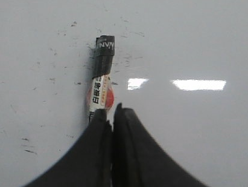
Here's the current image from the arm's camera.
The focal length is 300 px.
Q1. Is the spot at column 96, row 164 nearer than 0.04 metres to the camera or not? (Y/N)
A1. N

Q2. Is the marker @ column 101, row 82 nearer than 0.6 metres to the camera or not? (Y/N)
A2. Y

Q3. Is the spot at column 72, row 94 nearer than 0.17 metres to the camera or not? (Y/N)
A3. N

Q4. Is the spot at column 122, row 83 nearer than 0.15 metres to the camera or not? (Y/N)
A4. N

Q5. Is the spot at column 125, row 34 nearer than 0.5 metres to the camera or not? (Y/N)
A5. Y

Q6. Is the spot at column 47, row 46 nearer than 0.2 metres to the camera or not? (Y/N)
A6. N

